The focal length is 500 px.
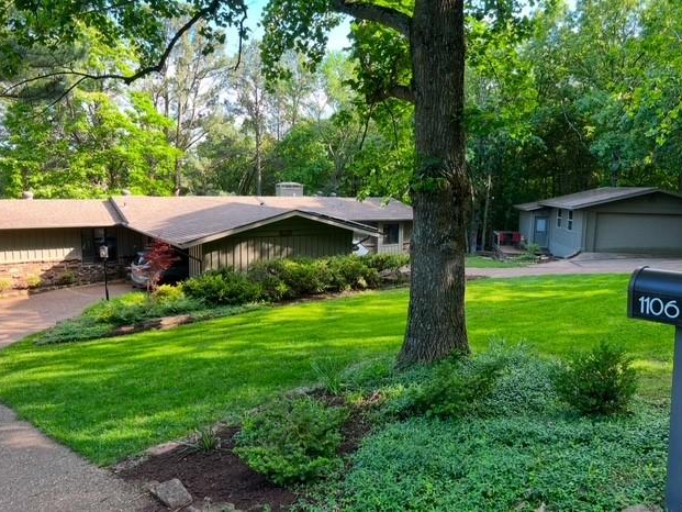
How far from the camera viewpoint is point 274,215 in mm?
15235

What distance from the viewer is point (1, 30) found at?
268 inches

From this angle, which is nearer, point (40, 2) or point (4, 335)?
point (40, 2)

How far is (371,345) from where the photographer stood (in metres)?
7.80

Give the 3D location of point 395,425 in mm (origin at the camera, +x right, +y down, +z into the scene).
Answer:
(435, 1346, 3969)

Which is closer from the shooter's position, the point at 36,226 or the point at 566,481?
the point at 566,481

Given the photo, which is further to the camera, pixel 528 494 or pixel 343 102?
pixel 343 102

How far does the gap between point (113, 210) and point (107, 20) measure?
46.5ft

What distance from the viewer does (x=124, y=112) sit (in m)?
24.8

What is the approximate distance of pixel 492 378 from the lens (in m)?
4.16

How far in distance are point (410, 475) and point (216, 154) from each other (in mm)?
35118

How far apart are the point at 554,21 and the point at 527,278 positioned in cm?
1611

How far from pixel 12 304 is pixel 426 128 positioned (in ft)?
50.9

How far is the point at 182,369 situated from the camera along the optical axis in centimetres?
739

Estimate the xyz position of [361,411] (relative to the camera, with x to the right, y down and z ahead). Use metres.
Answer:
(0.18, 1.38, 4.44)

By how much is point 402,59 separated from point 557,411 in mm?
4488

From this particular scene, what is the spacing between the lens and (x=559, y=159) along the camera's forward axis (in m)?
31.2

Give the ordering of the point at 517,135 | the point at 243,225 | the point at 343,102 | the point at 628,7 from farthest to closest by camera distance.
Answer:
1. the point at 343,102
2. the point at 628,7
3. the point at 243,225
4. the point at 517,135

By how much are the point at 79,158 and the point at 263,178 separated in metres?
15.8

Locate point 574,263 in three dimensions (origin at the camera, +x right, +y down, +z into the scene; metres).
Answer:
(9.77, 0.30, 20.85)

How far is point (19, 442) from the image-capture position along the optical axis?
5.18 m

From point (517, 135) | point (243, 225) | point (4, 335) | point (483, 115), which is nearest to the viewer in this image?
point (483, 115)

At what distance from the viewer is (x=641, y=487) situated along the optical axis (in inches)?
107
